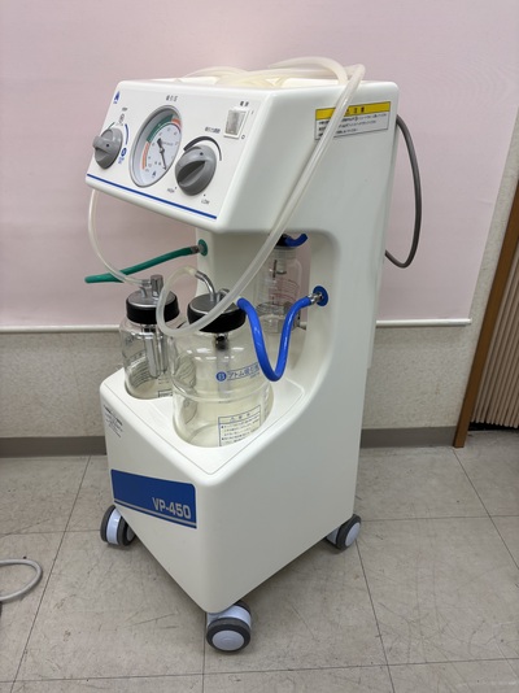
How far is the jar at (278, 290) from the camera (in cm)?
88.8
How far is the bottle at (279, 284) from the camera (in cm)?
88.8
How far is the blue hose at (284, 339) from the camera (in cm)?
77.9
